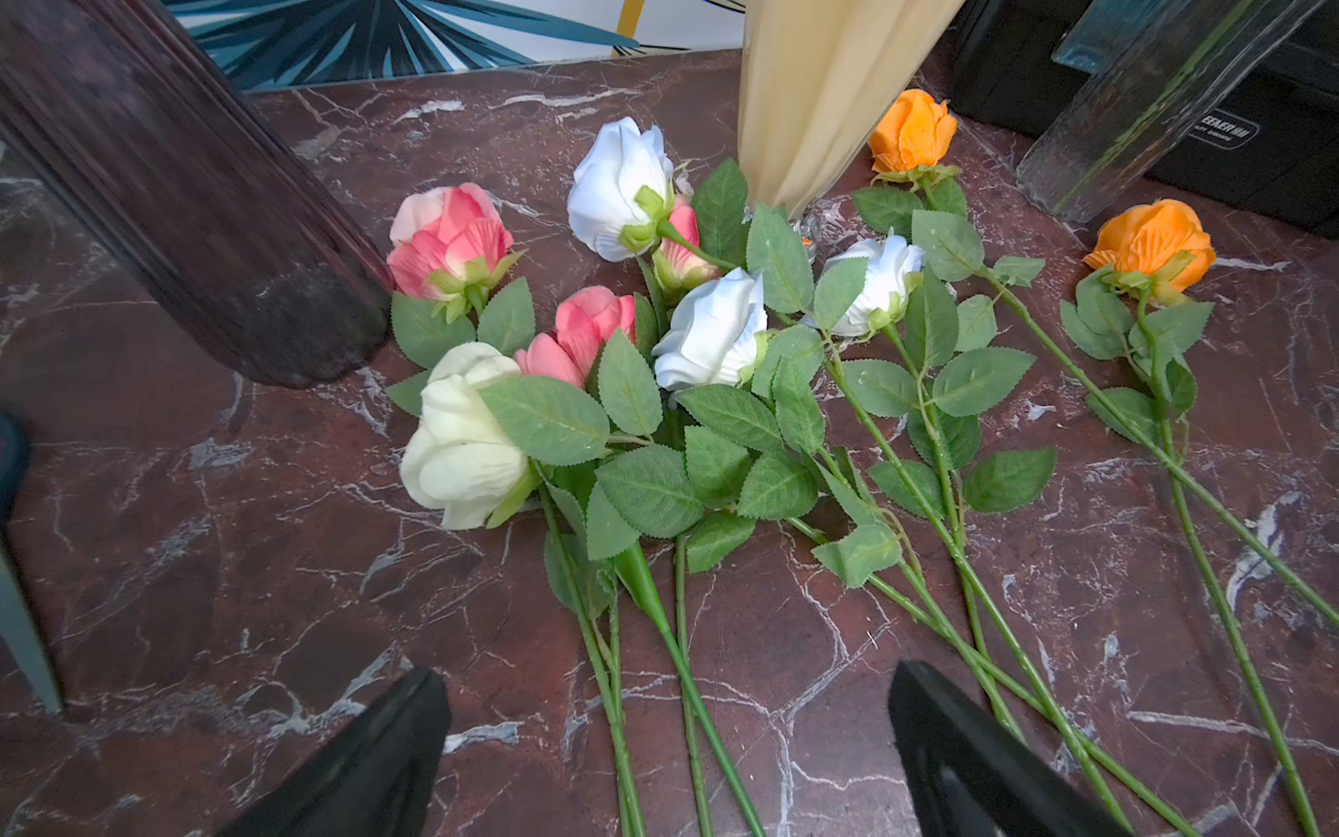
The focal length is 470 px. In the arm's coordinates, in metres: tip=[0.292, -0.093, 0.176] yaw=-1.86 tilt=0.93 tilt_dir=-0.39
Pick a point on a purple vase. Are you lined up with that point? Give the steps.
Purple vase: at (180, 202)
Spot straight below the gripper: (627, 671)
Gap right in the picture ≈ -0.190 m
Gap up in the picture ≈ 0.157 m
Picture right, in the arm's axes = (cos(yaw), sin(yaw)) = (cos(-1.86), sin(-1.86)) = (-0.285, -0.958)
Picture up, in the arm's axes = (-sin(yaw), cos(yaw)) = (0.958, -0.285)
Move = gap right × picture right + gap up × picture up = -0.190 × (-0.285, -0.958) + 0.157 × (0.958, -0.285) = (0.205, 0.137) m
New position = tip + move = (0.292, -0.093) + (0.205, 0.137) = (0.497, 0.044) m
Distance to move = √(0.205² + 0.137²) = 0.247 m
Lined up (within 0.02 m)? 0.247 ≥ 0.02, so no
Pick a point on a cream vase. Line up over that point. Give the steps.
Cream vase: at (817, 107)
Spot straight below the gripper: (627, 671)
Gap right in the picture ≈ 0.080 m
Gap up in the picture ≈ 0.240 m
Picture right, in the arm's axes = (cos(yaw), sin(yaw)) = (cos(-1.86), sin(-1.86)) = (-0.285, -0.958)
Picture up, in the arm's axes = (-sin(yaw), cos(yaw)) = (0.958, -0.285)
Move = gap right × picture right + gap up × picture up = 0.080 × (-0.285, -0.958) + 0.240 × (0.958, -0.285) = (0.207, -0.145) m
New position = tip + move = (0.292, -0.093) + (0.207, -0.145) = (0.499, -0.238) m
Distance to move = √(0.207² + (-0.145)²) = 0.253 m
Lined up before moving (within 0.02 m)? 0.253 ≥ 0.02, so no
